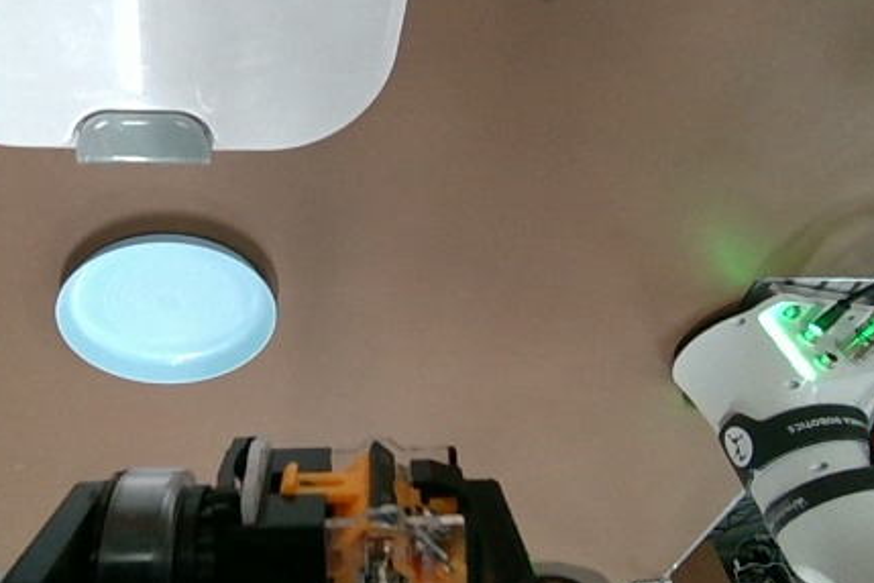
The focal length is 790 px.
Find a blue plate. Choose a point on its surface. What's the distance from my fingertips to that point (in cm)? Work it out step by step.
Where the fingertips would meet: pixel (284, 510), depth: about 16.4 cm
Blue plate: pixel (161, 306), depth: about 68.8 cm
Ahead = object depth - fingertip depth = 68.8 - 16.4 = 52.4 cm
Right of the fingertips: about -14.1 cm
Down from the fingertips: about 1.3 cm
Straight-line distance = sqrt(ahead^2 + right^2 + down^2) = sqrt(52.4^2 + (-14.1)^2 + 1.3^2) = 54.3 cm
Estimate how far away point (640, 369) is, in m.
0.866
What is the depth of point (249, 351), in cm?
72.7
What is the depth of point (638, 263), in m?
0.740
